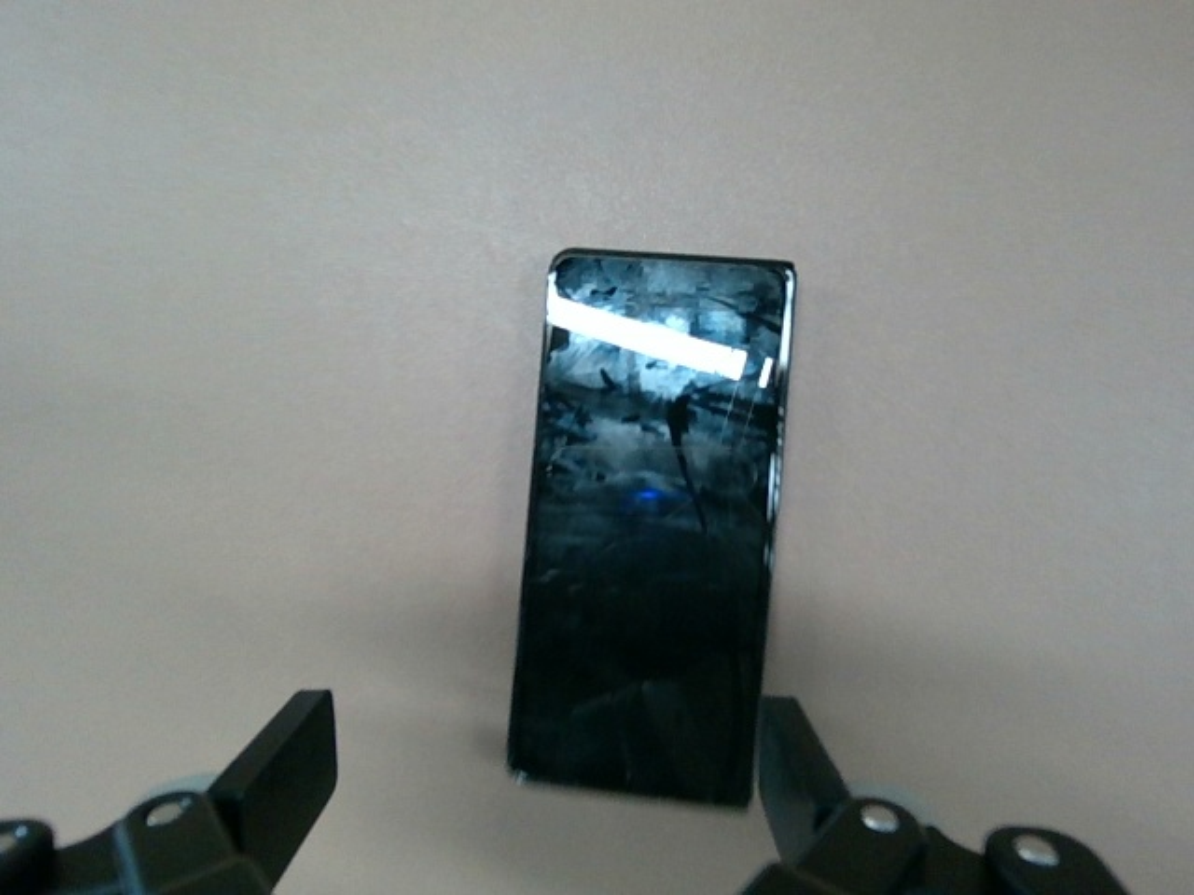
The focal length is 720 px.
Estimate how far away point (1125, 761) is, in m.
0.21
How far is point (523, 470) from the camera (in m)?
0.22
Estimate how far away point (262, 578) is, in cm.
22.4
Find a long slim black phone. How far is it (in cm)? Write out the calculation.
Pixel: (665, 345)
Opposite edges: (628, 790), (674, 255)
Apparent span = √((674 - 628)² + (790 - 255)²) = 537 px
Actual span ≈ 14.7 cm
Depth = focal length × actual span / apparent span = 720 × 14.7 / 537 = 19.7 cm
